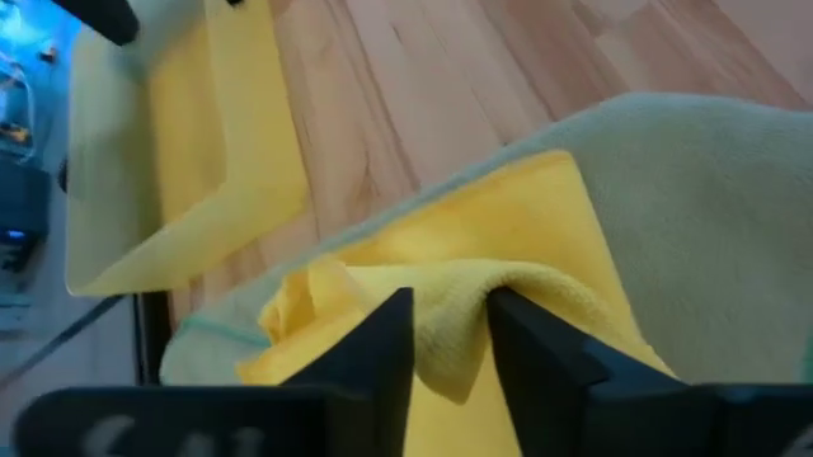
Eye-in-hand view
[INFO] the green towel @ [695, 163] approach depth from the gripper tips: 5.9 cm
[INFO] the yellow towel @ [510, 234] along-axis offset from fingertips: 5.9 cm
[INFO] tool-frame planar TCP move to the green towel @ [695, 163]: 9.8 cm to the right and 2.7 cm up
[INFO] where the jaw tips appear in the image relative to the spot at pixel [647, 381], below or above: above
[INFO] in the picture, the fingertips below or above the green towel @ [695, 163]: below
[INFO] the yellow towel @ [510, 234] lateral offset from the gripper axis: 3.0 cm to the right
